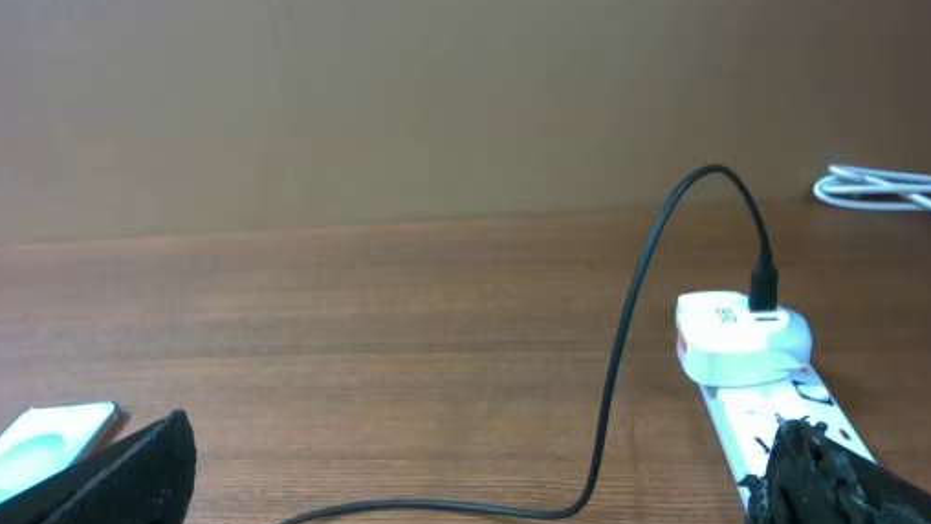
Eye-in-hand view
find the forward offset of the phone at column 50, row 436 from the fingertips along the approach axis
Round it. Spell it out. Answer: eight inches
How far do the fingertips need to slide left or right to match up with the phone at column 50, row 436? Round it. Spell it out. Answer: left by ten inches
